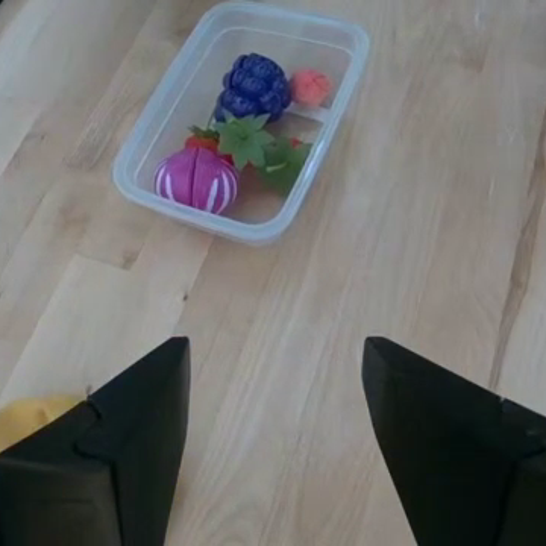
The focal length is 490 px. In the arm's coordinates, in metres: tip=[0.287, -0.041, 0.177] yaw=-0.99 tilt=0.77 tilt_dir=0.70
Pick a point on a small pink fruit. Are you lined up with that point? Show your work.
Small pink fruit: at (311, 85)
Spot straight below the gripper: (291, 442)
Error right in the picture ≈ 0.026 m
Error up in the picture ≈ 0.236 m
Picture right, in the arm's axes = (cos(yaw), sin(yaw)) = (cos(-0.99), sin(-0.99)) = (0.549, -0.836)
Picture up, in the arm's axes = (-sin(yaw), cos(yaw)) = (0.836, 0.549)
Move = error right × picture right + error up × picture up = 0.026 × (0.549, -0.836) + 0.236 × (0.836, 0.549) = (0.212, 0.108) m
Goal = tip + move = (0.287, -0.041) + (0.212, 0.108) = (0.499, 0.067) m
Length of the move = √(0.212² + 0.108²) = 0.238 m
Lined up (within 0.02 m)? 0.238 ≥ 0.02, so no
